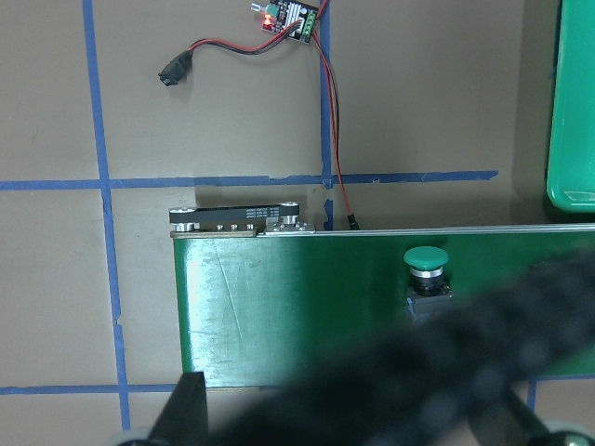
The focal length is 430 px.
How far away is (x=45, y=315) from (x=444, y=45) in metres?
0.53

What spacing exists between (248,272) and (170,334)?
15.4 cm

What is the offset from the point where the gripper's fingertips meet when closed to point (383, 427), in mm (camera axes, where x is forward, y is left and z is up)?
(42, -27, -38)

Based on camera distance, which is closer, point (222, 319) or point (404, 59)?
point (222, 319)

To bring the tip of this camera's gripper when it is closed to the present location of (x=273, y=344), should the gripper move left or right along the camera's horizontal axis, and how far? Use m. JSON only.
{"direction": "left", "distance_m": 0.038}

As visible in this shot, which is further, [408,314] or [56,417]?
[56,417]

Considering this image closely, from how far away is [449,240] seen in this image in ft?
1.32

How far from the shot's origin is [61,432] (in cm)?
51.5

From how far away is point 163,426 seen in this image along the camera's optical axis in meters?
0.11

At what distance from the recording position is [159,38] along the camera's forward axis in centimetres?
44.4

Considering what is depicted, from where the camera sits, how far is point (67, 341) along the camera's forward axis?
1.629ft

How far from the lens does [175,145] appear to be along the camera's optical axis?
462 mm

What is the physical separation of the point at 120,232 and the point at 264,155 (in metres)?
0.18

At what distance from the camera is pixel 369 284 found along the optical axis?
0.41 metres

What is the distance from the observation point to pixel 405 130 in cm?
46.1

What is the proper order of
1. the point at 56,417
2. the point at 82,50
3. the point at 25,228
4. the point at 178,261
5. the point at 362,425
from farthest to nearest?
the point at 56,417 → the point at 25,228 → the point at 82,50 → the point at 178,261 → the point at 362,425

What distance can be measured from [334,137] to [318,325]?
197 millimetres

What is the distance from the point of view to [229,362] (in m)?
0.42

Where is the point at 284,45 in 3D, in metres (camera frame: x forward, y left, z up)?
(0.446, 0.016, 0.186)

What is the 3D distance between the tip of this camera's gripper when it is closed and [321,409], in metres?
0.05

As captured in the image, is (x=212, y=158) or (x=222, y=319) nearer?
(x=222, y=319)

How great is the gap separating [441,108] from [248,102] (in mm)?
204

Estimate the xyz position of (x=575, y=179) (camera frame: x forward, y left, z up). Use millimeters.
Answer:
(464, -298, 49)

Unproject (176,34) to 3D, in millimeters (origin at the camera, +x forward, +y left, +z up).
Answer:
(443, 127, 195)

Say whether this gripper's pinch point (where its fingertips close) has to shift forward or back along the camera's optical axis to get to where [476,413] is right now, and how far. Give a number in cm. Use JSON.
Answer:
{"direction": "back", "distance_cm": 2.3}

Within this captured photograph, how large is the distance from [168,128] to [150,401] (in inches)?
12.53

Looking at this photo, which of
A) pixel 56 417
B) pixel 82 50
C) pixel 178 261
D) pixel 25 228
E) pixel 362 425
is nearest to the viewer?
pixel 362 425
